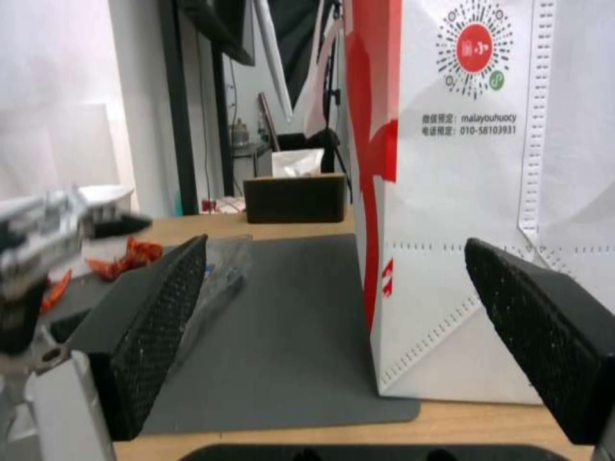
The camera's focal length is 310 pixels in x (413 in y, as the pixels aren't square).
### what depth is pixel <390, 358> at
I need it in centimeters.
21.1

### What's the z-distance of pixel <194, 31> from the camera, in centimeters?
107.2

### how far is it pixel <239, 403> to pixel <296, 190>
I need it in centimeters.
46.8

